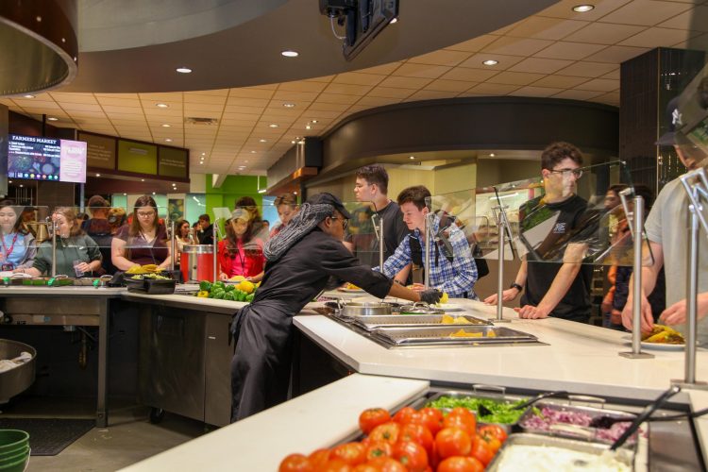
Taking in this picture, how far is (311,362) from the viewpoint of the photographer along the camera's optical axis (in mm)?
3102

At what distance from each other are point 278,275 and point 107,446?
201cm

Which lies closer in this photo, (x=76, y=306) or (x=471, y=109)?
(x=76, y=306)

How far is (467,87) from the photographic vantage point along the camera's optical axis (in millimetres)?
8094

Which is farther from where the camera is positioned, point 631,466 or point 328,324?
point 328,324

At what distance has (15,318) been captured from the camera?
4.76 meters

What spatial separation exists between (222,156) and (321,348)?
13.2 m

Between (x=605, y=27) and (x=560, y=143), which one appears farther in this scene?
(x=605, y=27)

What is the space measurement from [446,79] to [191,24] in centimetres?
317

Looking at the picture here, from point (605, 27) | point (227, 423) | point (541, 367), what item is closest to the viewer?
point (541, 367)

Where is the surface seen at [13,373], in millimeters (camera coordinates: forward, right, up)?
(2521, -1322, -533)

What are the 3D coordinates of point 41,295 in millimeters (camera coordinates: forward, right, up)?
(4734, -2282, -430)

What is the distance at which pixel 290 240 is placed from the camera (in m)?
3.31

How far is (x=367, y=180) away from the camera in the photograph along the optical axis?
476 centimetres

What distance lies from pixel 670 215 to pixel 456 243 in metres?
1.32

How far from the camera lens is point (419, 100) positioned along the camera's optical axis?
8844 millimetres

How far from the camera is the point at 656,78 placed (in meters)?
6.34

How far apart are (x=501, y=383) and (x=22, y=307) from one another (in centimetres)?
409

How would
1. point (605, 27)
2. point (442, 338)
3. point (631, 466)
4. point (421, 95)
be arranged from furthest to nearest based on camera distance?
1. point (421, 95)
2. point (605, 27)
3. point (442, 338)
4. point (631, 466)

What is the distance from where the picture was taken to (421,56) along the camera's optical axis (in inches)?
262

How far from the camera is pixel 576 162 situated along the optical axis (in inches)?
114

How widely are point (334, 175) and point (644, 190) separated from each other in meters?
8.59

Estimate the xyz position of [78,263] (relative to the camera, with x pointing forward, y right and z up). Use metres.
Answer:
(5.41, -2.29, -0.23)
